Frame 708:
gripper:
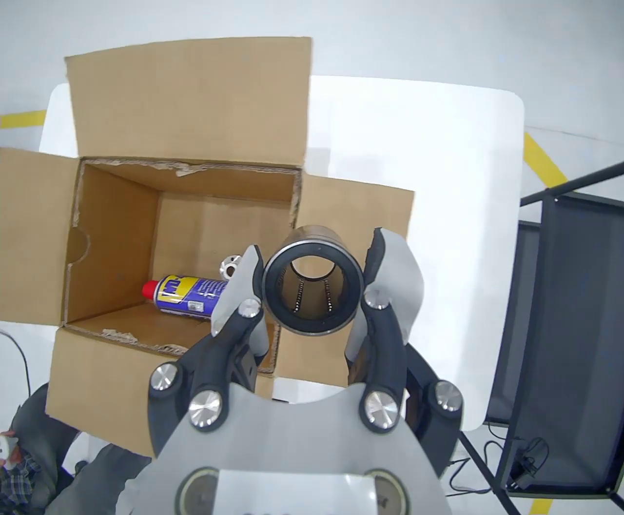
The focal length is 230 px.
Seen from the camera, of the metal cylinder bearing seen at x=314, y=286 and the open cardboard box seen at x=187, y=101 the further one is the open cardboard box.
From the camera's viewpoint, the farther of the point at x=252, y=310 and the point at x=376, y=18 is the point at x=376, y=18.
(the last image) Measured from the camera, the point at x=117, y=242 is 37 centimetres away.
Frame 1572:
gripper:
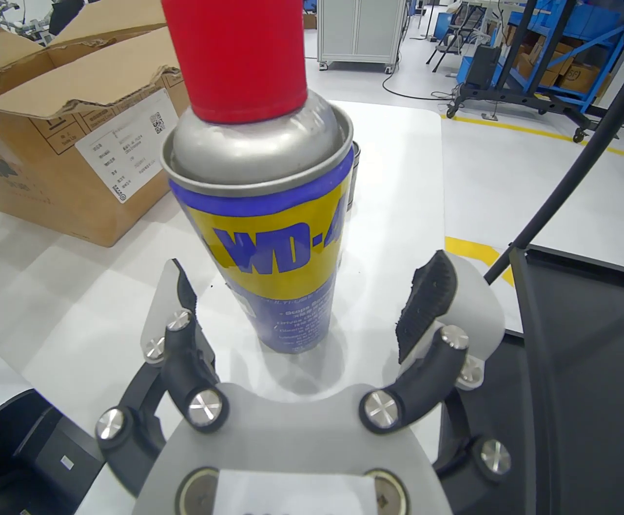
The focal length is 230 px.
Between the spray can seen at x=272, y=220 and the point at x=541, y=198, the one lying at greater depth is the point at x=541, y=198.
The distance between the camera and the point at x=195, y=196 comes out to 6 centimetres.
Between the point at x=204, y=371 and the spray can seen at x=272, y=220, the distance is 5 centimetres.
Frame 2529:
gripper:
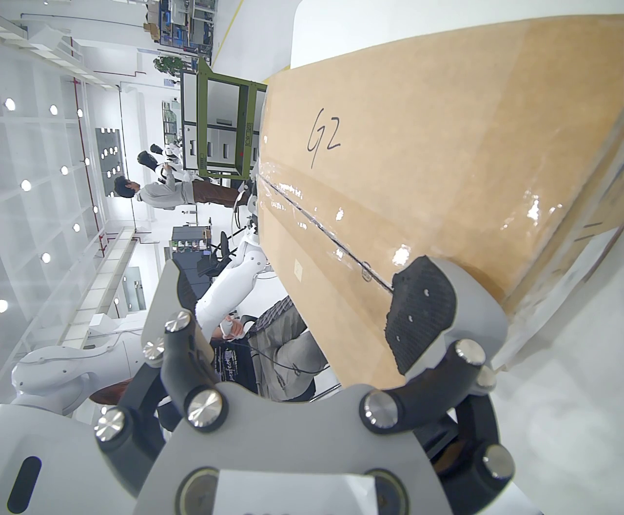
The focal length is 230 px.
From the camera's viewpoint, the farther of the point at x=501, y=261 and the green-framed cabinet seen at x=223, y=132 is the green-framed cabinet seen at x=223, y=132.
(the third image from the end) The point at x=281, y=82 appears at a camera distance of 23 centimetres.
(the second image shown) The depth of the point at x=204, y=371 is 7 centimetres.
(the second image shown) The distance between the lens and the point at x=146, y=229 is 28 centimetres.
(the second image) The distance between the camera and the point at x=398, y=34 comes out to 243 centimetres.
